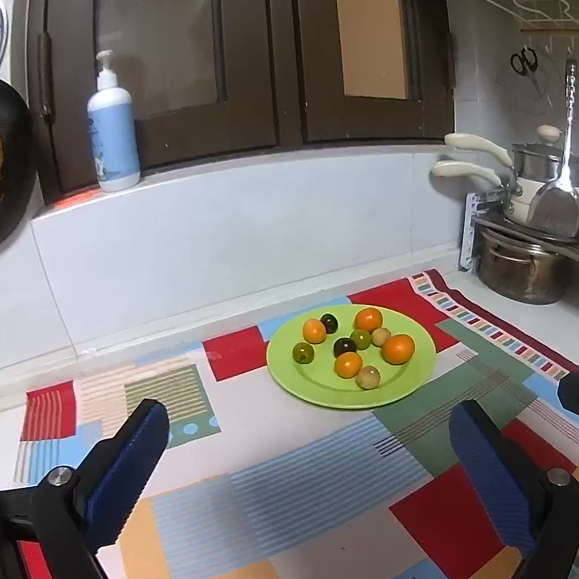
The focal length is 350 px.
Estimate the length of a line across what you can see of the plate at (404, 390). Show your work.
Actual size ~ 21.9 cm
Edge pixels: (266, 356), (435, 356)
Size in pixels = 435 - 266 = 169 px
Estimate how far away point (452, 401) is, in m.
0.379
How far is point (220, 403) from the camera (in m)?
0.404
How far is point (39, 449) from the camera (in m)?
0.312
